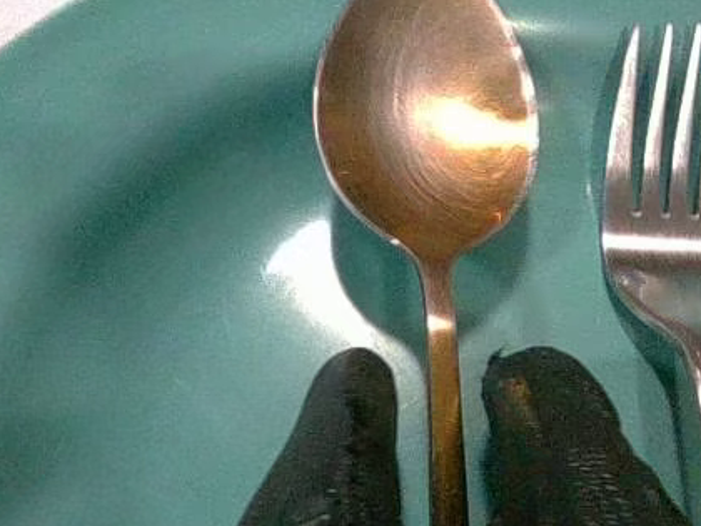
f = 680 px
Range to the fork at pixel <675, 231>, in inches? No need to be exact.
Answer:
Its depth is about 4 inches.
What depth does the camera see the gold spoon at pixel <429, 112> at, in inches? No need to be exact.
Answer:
About 4 inches from the camera.
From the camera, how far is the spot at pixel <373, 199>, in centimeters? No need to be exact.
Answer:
I'd estimate 11 centimeters.
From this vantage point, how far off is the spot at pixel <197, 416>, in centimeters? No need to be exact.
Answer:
The camera is 11 centimeters from the spot at pixel <197, 416>.
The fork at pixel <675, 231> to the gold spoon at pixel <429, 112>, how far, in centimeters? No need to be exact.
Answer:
Straight line: 4 centimeters.
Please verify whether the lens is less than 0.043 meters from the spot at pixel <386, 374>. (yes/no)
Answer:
no
